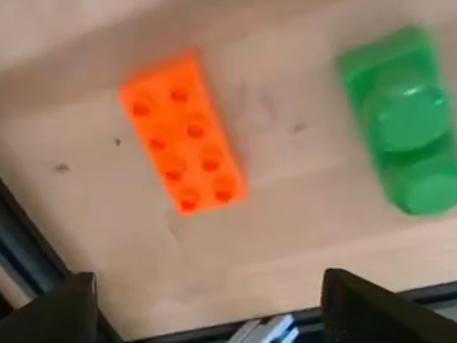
- Suppose a bug flipped the camera feed horizontally. Would the orange brick located at (184, 134) then show up to the left or right of the green brick located at (407, 122)? Answer in JSON.
- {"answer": "right"}
- Suppose I flip the picture like a mirror. Where does the green brick located at (407, 122) land relative to the orange brick located at (184, 134): left or right? Answer in JSON.
- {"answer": "left"}
